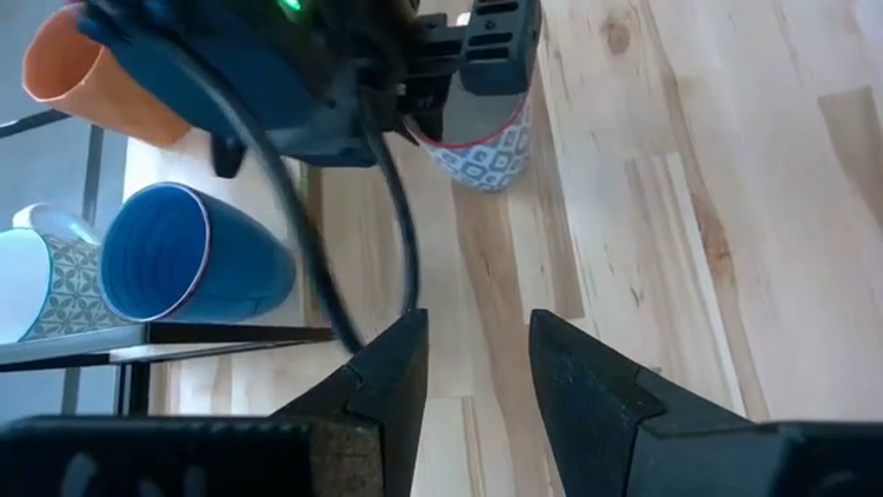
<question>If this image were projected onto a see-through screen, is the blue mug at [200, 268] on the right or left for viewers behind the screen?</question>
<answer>right</answer>
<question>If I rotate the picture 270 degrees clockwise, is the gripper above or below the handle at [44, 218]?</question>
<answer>above</answer>
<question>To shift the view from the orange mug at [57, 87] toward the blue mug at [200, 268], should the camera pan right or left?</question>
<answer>right</answer>
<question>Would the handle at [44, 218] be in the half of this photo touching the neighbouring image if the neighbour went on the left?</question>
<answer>yes</answer>
